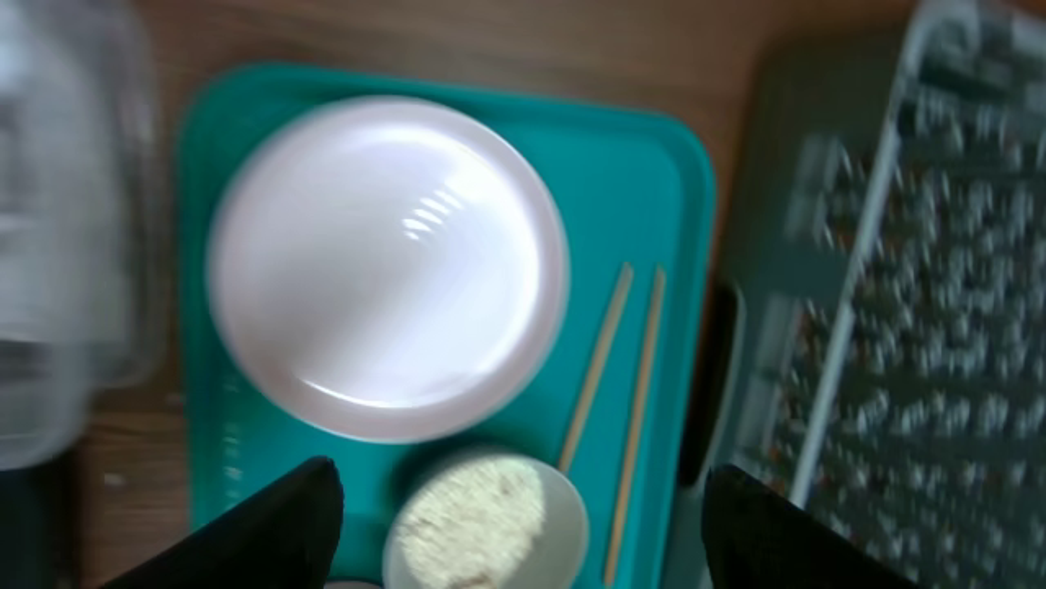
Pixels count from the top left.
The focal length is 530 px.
The width across the bowl near 386,254 works out to 8 inches.
Relative to the camera, the bowl near 386,254 sits at a depth of 12 inches.
